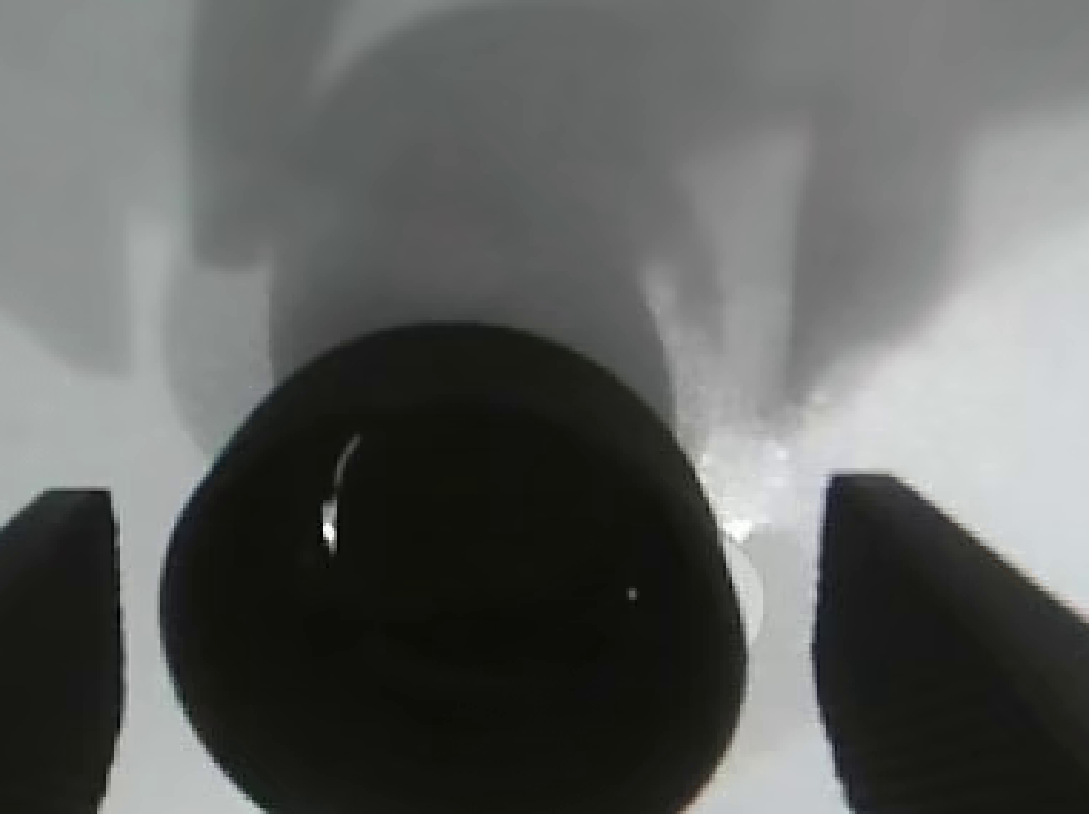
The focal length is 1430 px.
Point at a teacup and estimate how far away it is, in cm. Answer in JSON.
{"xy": [455, 649], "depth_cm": 15.4}
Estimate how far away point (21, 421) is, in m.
0.16
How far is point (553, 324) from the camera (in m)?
0.15
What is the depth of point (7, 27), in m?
0.14
